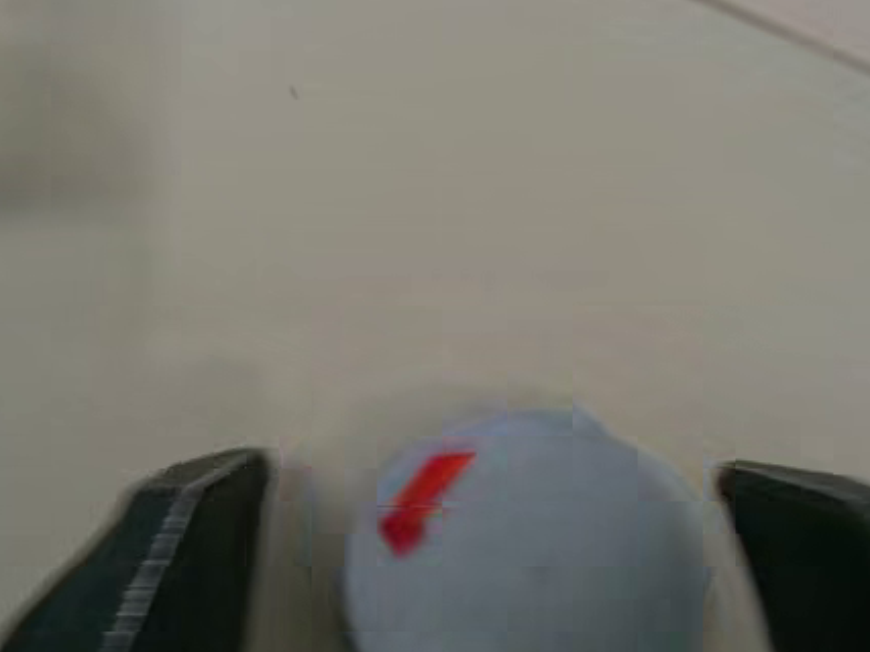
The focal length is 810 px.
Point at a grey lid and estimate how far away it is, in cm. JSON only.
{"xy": [524, 598], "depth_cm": 9.4}
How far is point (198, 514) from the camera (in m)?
0.07
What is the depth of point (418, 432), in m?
0.12
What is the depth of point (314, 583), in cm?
10.8
